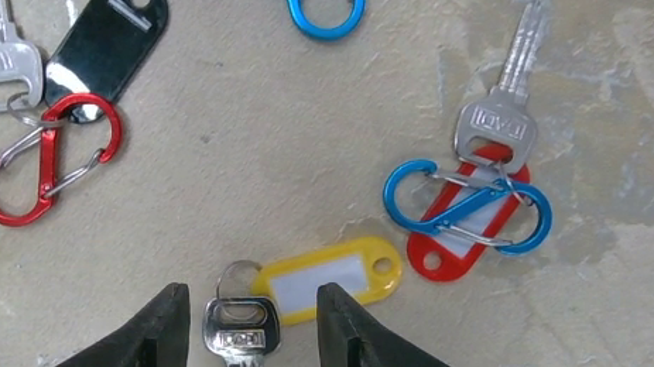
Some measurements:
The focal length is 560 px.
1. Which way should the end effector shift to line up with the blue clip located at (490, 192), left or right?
The answer is right.
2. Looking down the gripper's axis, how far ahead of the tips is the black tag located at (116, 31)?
Estimated 6.8cm.
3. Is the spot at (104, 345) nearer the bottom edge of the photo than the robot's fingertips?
Yes.
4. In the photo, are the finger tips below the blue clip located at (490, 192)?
Yes.
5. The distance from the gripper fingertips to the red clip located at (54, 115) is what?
My estimate: 7.9cm.
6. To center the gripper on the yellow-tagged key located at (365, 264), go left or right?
I'd say right.
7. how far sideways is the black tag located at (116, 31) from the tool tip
Probably 4.0cm left.
